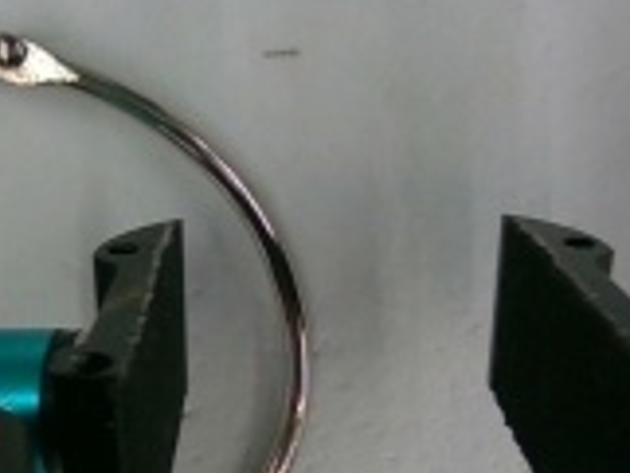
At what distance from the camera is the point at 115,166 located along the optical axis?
11.2 centimetres

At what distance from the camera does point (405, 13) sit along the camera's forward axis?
0.12 m

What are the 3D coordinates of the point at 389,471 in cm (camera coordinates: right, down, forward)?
(1.1, 3.4, 12.4)

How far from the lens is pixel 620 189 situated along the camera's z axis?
0.405 ft

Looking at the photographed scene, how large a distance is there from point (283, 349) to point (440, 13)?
5.1 centimetres

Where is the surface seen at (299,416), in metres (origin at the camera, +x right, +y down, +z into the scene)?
(-0.002, 0.025, 0.119)

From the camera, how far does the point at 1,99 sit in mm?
109

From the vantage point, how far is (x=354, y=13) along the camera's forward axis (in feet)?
0.38

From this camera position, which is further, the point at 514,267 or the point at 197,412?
the point at 197,412

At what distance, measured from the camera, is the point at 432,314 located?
122mm

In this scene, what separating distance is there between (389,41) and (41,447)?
7.1cm

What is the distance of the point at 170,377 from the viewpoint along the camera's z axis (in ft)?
0.29

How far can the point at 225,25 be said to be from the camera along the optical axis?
0.11 m

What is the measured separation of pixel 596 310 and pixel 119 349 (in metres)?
0.04

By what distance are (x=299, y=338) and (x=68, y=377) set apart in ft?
0.18

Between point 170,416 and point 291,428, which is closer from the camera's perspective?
point 170,416

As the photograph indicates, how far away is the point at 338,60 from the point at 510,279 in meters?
0.04

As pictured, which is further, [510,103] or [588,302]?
[510,103]

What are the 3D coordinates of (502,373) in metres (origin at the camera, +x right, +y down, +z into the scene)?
(0.021, 0.015, 0.097)

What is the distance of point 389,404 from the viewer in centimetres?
12.2
